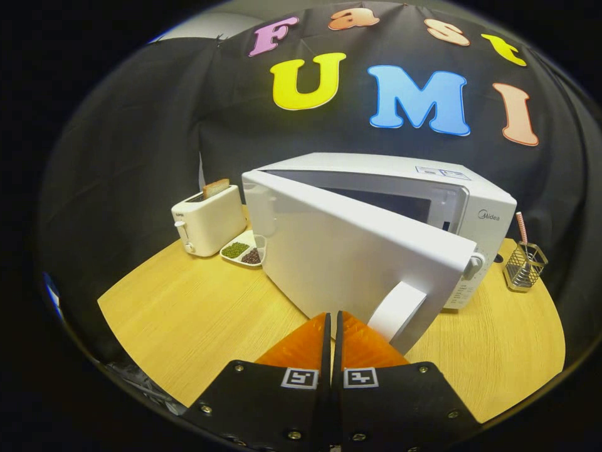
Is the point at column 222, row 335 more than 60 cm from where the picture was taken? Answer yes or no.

no

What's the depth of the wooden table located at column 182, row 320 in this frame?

32.8 cm

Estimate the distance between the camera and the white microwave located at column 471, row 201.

17.7 cm

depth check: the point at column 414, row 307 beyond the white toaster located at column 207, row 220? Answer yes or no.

no

